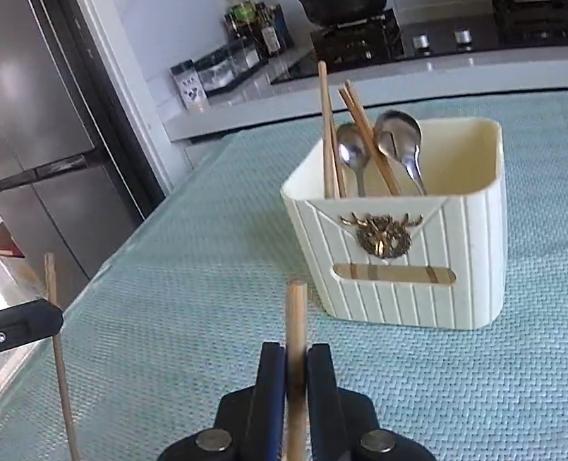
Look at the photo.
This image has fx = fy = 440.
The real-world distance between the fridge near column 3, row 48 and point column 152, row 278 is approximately 898 mm.
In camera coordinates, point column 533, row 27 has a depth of 725 mm.
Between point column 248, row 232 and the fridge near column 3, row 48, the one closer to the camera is point column 248, row 232.
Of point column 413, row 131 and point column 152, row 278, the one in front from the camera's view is point column 413, row 131.
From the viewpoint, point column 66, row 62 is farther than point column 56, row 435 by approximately 506 mm.
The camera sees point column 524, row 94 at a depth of 632 mm.
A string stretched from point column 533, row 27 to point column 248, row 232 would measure 729 mm.
